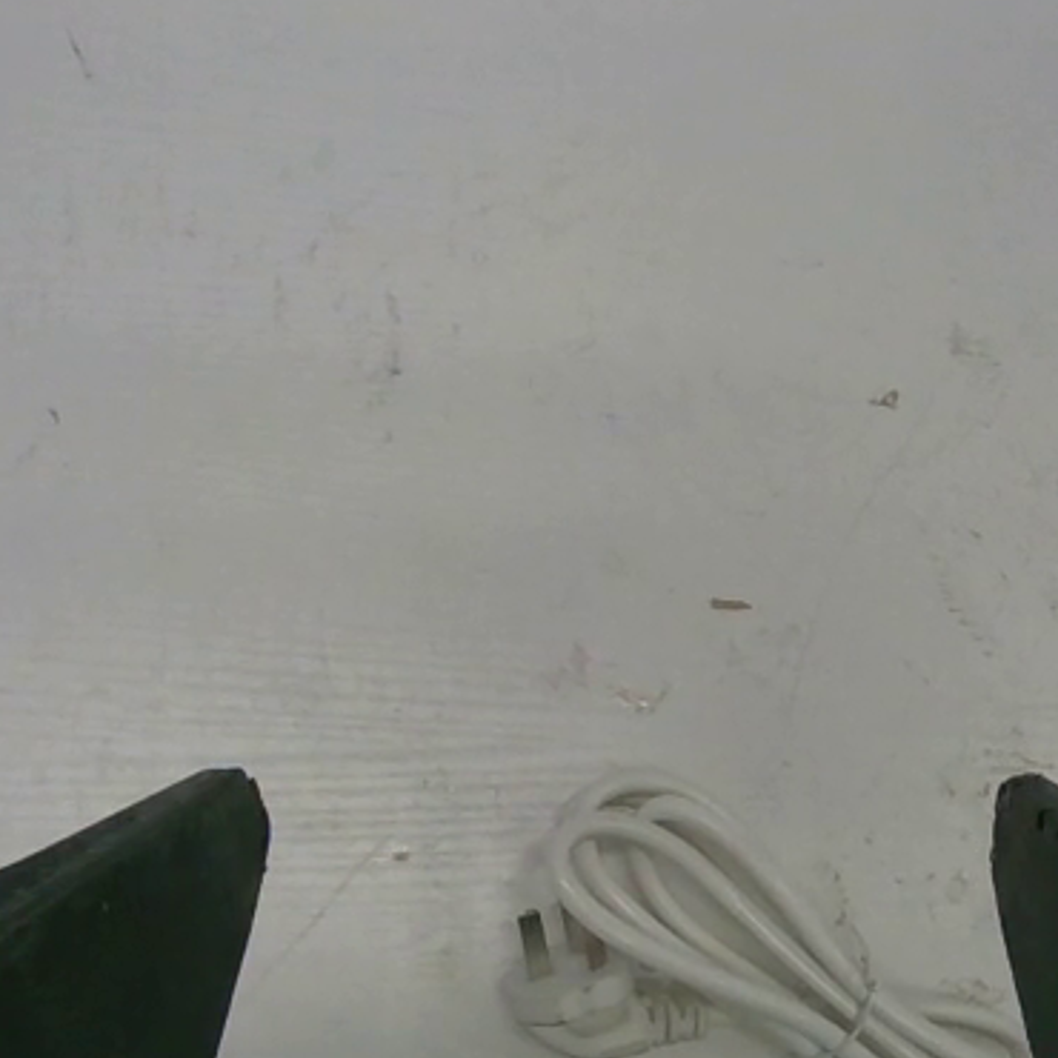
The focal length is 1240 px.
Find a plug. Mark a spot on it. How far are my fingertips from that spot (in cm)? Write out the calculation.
Where the fingertips would meet: pixel (622, 797), depth ≈ 14.9 cm
Plug: pixel (599, 1013), depth ≈ 34.8 cm
Forward = object depth − fingertip depth = 34.8 − 14.9 = 19.9 cm
Right of the fingertips ≈ -1.4 cm
Down from the fingertips ≈ 8.4 cm
Total distance = √(forward² + right² + down²) = √(19.9² + (-1.4)² + 8.4²) = 21.6 cm
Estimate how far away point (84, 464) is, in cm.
34.8
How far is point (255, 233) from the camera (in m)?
0.374
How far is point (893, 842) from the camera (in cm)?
38.2
